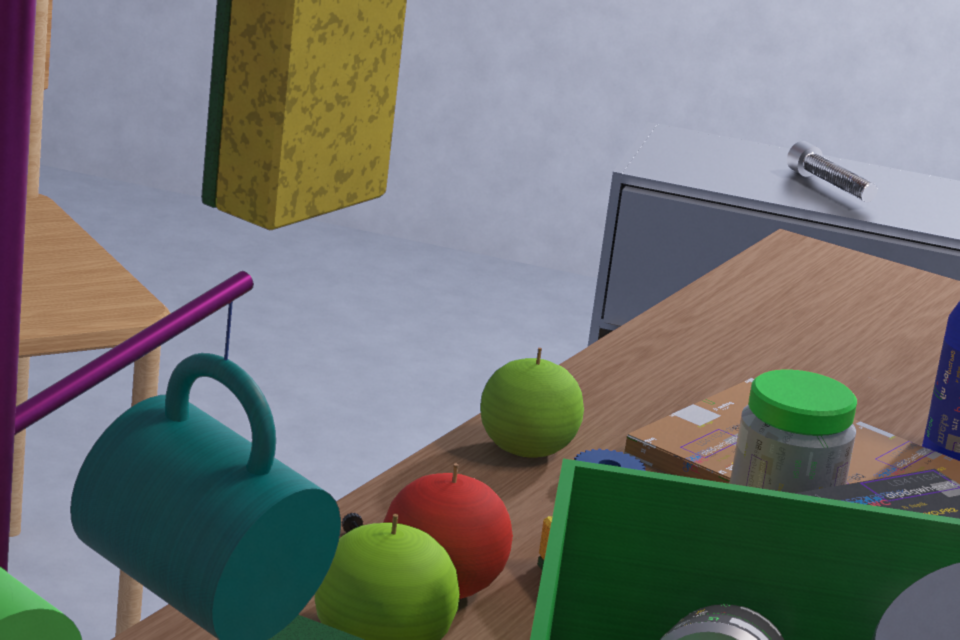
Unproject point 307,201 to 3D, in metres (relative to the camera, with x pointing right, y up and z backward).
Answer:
(-0.058, 0.040, -0.831)

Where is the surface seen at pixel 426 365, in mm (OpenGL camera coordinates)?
(-83, -70, -3799)

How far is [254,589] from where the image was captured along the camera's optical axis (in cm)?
99.4

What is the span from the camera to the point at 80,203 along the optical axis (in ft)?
14.044

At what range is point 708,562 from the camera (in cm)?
120.3

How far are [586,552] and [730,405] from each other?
0.365 m

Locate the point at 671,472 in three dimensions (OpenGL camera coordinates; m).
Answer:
(0.115, -0.092, -1.478)

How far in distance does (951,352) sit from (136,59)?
299.0 centimetres

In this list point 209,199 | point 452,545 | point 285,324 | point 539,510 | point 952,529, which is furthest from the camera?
point 285,324

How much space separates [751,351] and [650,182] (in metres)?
0.681

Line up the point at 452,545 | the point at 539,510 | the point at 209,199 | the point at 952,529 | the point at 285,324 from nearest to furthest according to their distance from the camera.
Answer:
the point at 209,199
the point at 952,529
the point at 452,545
the point at 539,510
the point at 285,324

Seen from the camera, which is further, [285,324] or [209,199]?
[285,324]

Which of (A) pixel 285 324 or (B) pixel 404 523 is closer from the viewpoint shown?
(B) pixel 404 523

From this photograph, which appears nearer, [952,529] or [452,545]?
[952,529]

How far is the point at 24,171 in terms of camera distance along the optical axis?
849 mm

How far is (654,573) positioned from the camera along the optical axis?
1.209 m

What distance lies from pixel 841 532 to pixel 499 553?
0.190m

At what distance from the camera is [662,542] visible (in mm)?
1202

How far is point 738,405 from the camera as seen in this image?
5.099ft

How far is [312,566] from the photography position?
102.1cm

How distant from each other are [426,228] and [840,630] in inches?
122.36

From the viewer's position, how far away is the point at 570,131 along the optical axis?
4161 mm

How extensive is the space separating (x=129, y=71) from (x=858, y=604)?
328.3 centimetres
